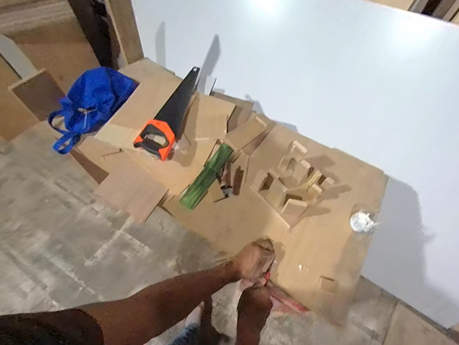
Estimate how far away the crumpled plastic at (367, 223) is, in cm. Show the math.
Edges: (349, 222), (381, 222)
Real size ≈ 9.9 cm
Size in the image = 381 − 349 = 32 px
Focal length ≈ 220 px
Depth = focal length × real size ÷ size in the image = 220 × 9.9 ÷ 32 = 68.1 cm
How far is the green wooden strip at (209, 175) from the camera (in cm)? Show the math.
Edges: (229, 146), (185, 206)
Real size ≈ 24.7 cm
Size in the image = √((229 − 185)² + (206 − 146)²) = 74 px
Depth = focal length × real size ÷ size in the image = 220 × 24.7 ÷ 74 = 73.4 cm
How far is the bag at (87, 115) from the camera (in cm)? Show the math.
Edges: (124, 74), (54, 150)
Real size ≈ 35.8 cm
Size in the image = √((124 − 54)² + (150 − 74)²) = 103 px
Depth = focal length × real size ÷ size in the image = 220 × 35.8 ÷ 103 = 76.5 cm
